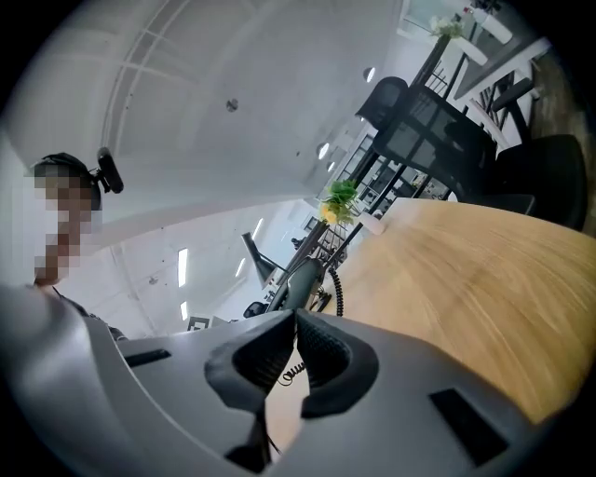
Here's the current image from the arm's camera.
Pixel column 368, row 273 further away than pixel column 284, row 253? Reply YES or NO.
NO
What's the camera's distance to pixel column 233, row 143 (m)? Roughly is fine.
2.2
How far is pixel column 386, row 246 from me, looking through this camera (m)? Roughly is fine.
0.4
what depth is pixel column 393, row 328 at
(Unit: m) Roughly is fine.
0.2
